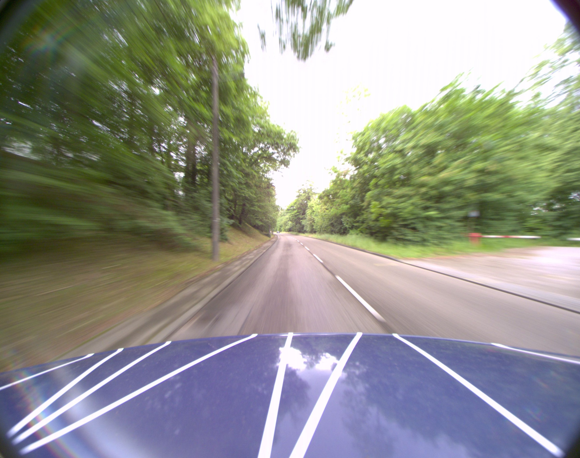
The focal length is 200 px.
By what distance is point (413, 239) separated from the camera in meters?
11.4

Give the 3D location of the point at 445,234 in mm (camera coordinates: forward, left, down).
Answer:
(10646, -8066, 141)

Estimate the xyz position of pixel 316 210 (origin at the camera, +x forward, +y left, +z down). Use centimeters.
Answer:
(4672, -582, -483)

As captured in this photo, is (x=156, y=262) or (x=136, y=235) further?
(x=136, y=235)

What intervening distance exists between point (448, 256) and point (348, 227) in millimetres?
12250

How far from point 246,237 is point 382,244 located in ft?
43.4

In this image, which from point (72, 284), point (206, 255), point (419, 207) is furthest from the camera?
point (419, 207)

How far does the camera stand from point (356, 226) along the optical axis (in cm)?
2254

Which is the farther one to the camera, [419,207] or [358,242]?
[358,242]

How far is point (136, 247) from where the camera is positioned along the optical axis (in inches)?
267

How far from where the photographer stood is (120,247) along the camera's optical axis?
20.5ft

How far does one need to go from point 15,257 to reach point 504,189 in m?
18.5

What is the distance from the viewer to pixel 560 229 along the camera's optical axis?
19.1 meters

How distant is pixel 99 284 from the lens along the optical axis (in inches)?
181

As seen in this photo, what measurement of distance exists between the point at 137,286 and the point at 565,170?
2799 cm

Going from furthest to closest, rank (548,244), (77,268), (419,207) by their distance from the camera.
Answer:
(548,244), (419,207), (77,268)

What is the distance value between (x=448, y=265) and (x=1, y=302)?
11.8 meters

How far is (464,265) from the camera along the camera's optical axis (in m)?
8.02

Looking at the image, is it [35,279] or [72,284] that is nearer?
[35,279]

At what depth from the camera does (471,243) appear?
11.8 m

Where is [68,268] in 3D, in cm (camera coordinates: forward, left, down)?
(454, 497, 84)

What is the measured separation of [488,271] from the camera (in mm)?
7006

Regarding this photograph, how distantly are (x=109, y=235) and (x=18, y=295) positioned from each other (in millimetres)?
3301
